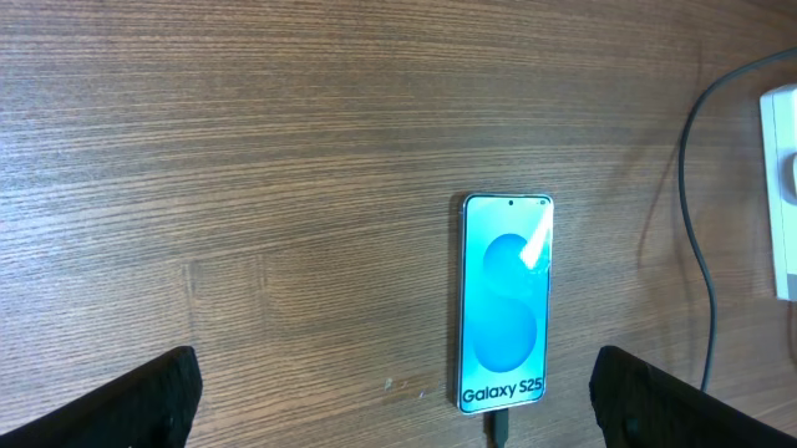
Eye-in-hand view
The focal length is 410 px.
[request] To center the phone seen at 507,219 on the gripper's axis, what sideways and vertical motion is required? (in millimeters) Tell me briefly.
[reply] Move 72 millimeters to the right and 41 millimeters down.
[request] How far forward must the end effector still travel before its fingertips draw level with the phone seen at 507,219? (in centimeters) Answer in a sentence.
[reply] The remaining forward travel before the fingers are even with the phone seen at 507,219 is 17 centimeters.
